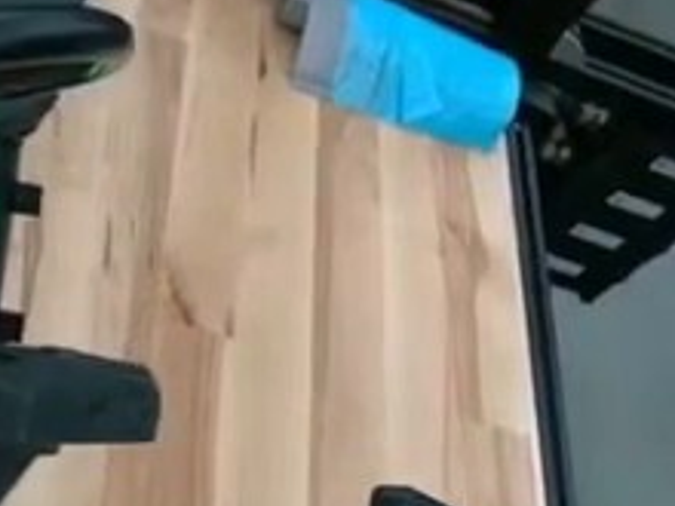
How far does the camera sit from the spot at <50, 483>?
419 millimeters.
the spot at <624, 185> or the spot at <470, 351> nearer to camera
The spot at <470, 351>.
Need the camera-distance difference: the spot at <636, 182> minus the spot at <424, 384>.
285 millimeters.
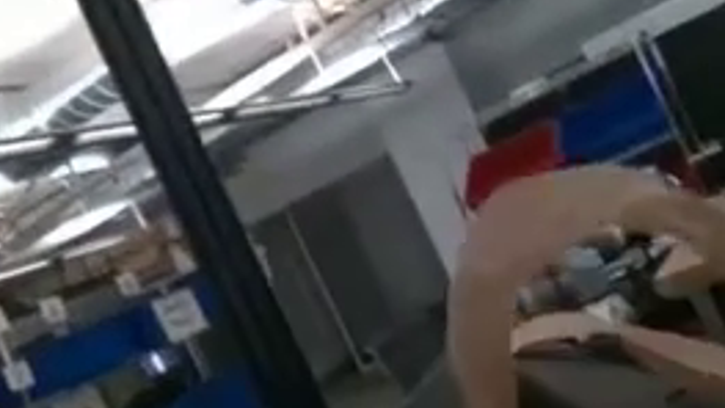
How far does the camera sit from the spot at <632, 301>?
2542 millimeters.
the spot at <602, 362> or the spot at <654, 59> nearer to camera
The spot at <602, 362>.
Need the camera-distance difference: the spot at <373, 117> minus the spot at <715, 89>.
1013 millimeters.
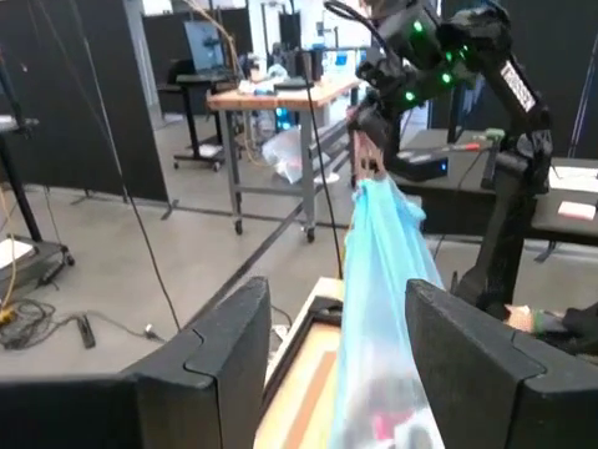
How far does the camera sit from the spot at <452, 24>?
529 millimeters.
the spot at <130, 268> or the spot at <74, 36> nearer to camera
The spot at <130, 268>.
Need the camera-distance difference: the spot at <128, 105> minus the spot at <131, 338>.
1205 millimeters.
